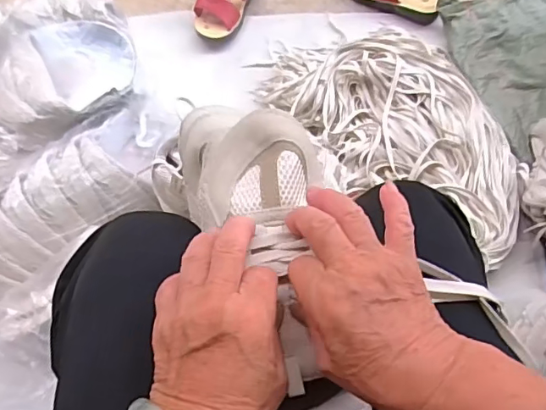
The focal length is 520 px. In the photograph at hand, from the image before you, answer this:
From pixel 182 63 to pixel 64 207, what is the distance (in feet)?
1.25

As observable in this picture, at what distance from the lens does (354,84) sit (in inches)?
35.20

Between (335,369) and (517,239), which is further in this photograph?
(517,239)

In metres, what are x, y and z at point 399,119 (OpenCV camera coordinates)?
(0.206, -0.138, 0.841)

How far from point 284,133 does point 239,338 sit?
0.500 ft

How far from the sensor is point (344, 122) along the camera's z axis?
34.80 inches

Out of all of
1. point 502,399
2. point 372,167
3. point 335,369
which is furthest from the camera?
point 372,167

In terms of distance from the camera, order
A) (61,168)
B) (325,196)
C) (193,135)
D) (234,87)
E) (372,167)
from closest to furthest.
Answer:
(325,196) → (193,135) → (61,168) → (372,167) → (234,87)

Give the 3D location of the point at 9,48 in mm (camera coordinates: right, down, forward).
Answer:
(-407, -242, 833)

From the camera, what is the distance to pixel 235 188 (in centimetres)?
36.6

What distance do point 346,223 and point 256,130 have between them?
0.350ft

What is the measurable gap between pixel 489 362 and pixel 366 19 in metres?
0.89

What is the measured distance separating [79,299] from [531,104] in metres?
0.82

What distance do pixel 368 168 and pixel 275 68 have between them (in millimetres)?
275

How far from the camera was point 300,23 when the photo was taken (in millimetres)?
1034

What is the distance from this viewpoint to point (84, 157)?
769 millimetres

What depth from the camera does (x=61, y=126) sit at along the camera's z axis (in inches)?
32.42

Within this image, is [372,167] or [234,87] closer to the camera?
[372,167]

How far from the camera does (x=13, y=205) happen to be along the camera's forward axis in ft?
2.41

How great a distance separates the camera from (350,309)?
0.876 ft

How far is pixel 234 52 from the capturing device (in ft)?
3.30

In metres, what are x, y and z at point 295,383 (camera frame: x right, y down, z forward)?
(0.015, 0.114, 0.329)

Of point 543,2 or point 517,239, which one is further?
point 543,2
